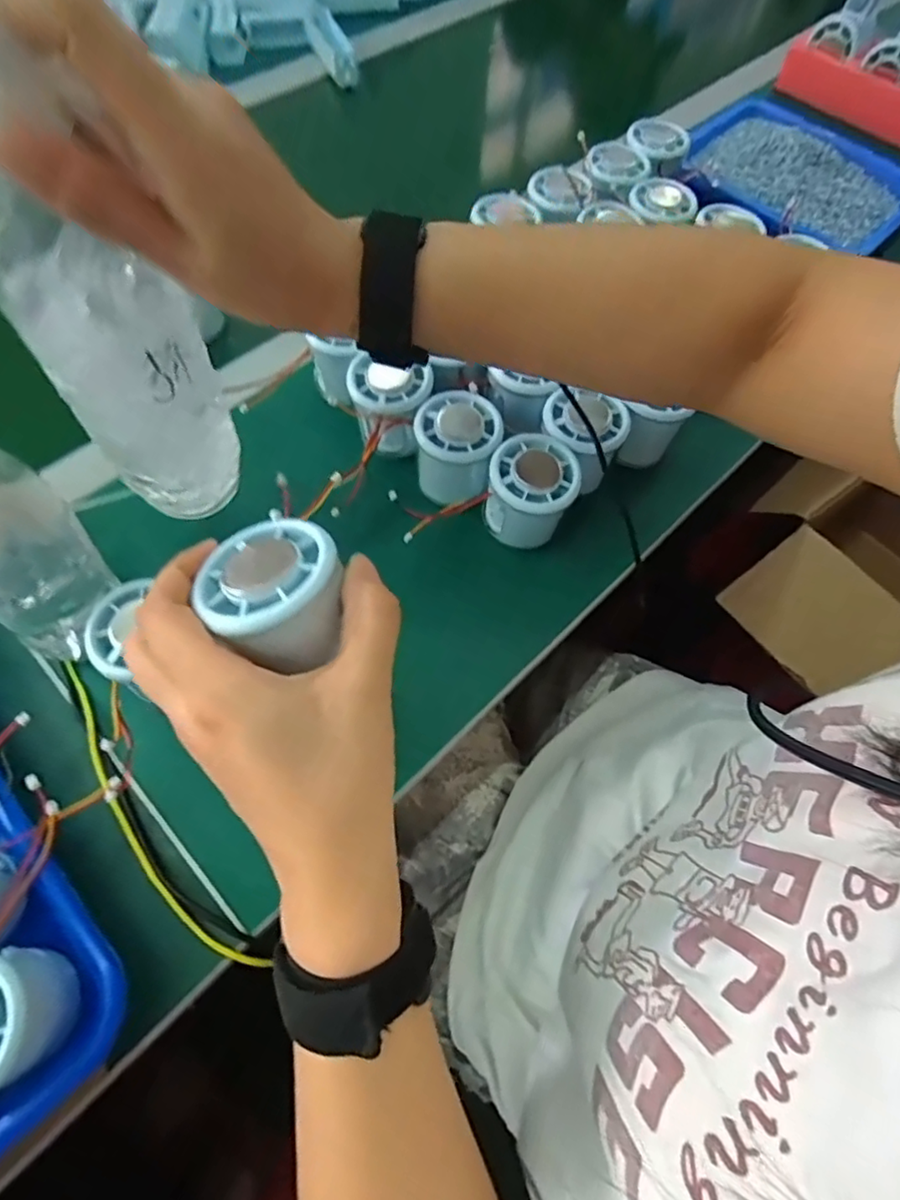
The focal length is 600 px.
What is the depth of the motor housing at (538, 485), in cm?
39.5
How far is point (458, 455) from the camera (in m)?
0.382
